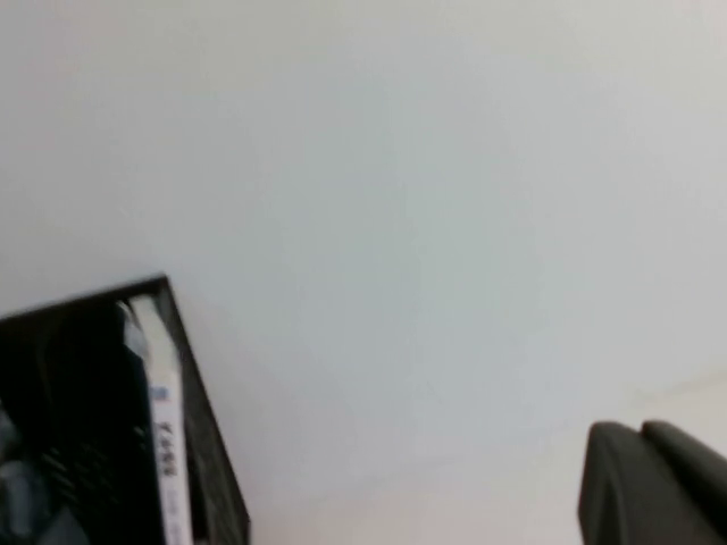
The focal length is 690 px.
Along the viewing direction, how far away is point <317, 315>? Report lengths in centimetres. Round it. Roughly 62 cm from the viewpoint.
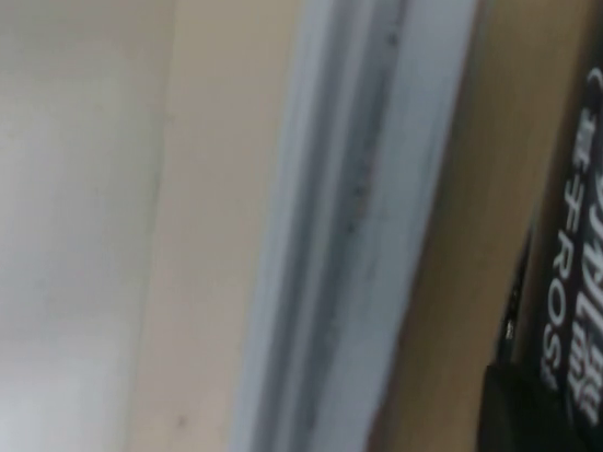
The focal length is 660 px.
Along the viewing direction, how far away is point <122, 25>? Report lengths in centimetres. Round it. Roughly 14 cm from the viewpoint.
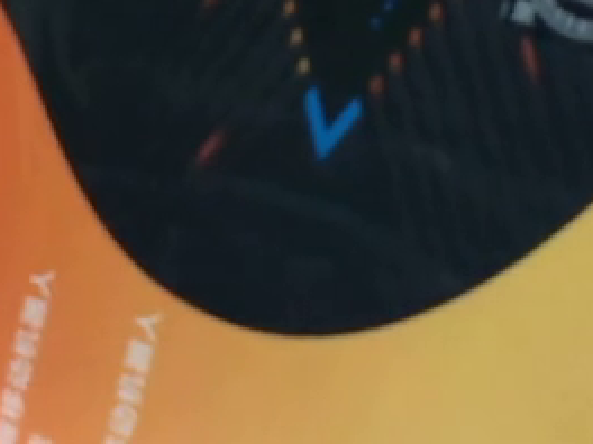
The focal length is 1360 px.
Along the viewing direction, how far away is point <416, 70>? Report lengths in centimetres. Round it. Roughly 14 cm from the viewpoint.
